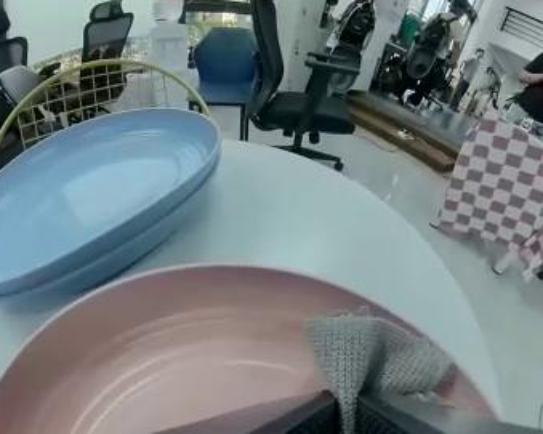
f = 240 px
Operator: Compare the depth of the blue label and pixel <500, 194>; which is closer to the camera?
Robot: not visible
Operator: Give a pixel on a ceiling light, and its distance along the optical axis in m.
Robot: not in this picture
Operator: What distance separates pixel <356, 415> from the camera, in m? Leave out the unit.
Robot: 0.070
Operator: is the camera less than 0.2 m away from the pink plate @ <133, 362>
Robot: yes
